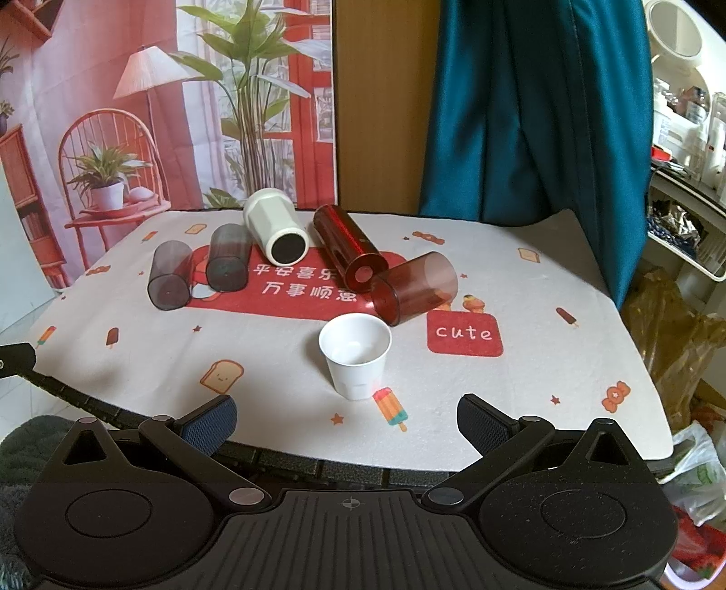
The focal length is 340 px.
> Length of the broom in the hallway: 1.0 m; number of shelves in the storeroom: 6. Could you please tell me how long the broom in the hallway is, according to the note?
The broom in the hallway is 1.0 m long.
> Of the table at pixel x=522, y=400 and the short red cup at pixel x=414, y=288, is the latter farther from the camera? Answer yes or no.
Yes.
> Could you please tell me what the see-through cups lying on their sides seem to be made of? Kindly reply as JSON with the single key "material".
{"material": "plastic"}
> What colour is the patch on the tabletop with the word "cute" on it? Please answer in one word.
Red
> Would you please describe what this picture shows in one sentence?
A black two-fingered gripper is open in front of a table with a printed cover, on which one white cup stands upright while several other cups and containers lie on their sides.
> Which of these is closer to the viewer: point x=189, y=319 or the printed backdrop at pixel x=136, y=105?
It's point x=189, y=319.
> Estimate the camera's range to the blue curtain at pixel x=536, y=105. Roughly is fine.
Maybe 39 cm.
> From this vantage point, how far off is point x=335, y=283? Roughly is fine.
Estimated at 49 cm.
